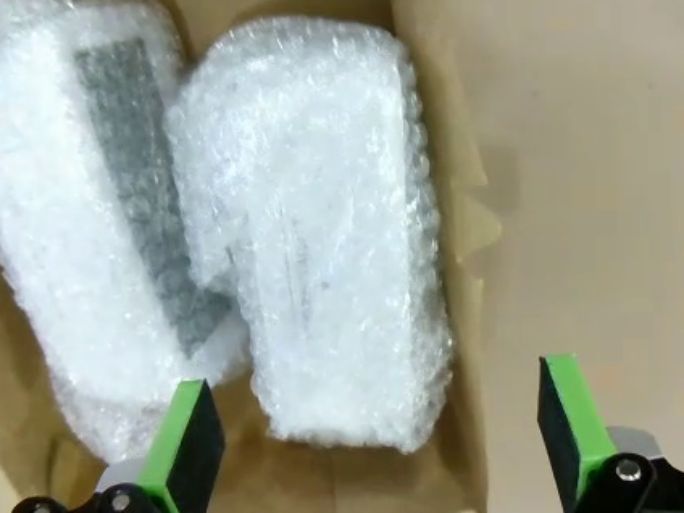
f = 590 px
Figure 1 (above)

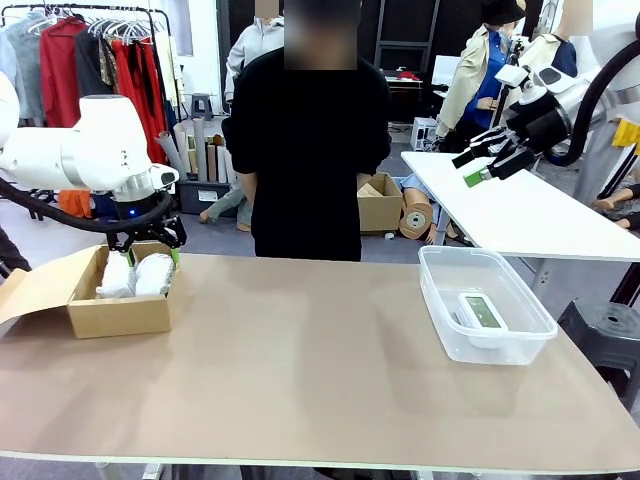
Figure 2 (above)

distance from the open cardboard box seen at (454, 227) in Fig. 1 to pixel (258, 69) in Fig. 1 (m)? Around 0.076 m, point to point.
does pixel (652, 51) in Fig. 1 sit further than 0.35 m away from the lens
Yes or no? No.
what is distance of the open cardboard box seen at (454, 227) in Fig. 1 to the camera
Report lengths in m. Looks like 0.180 m.
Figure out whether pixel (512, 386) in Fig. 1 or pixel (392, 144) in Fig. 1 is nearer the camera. The nearer one is pixel (392, 144) in Fig. 1.
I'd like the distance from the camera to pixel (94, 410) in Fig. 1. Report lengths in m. Somewhere near 0.197 m.
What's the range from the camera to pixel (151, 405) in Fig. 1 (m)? Somewhere near 0.203 m.
